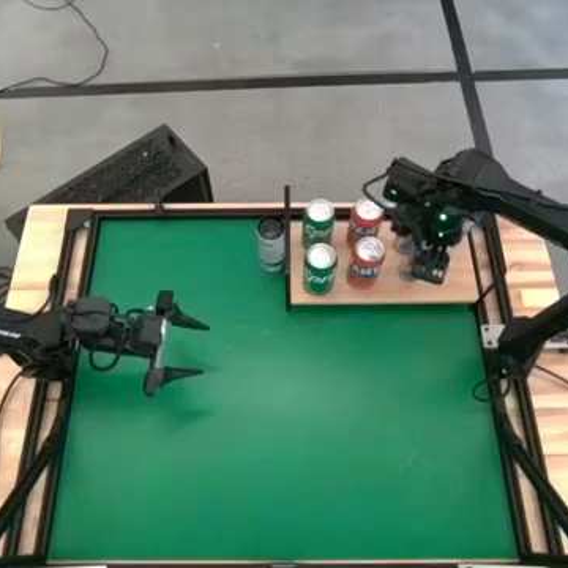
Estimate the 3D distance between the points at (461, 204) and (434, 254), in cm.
14.8
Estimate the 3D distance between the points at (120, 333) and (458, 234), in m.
0.581
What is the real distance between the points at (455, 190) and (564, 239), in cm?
15.3
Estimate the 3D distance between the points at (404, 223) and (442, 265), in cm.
9.4
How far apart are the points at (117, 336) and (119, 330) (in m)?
0.011
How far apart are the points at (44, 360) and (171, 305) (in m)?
0.245
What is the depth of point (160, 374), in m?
0.841
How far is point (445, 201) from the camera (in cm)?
71.3
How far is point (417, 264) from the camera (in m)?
0.837
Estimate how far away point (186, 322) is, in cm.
90.9
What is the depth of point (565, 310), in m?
0.762
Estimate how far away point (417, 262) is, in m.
0.838
